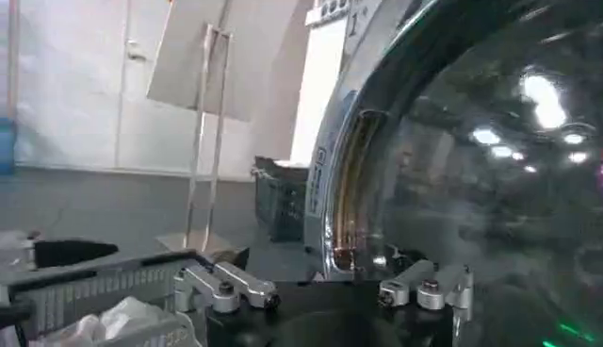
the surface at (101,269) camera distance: 66.7 cm.
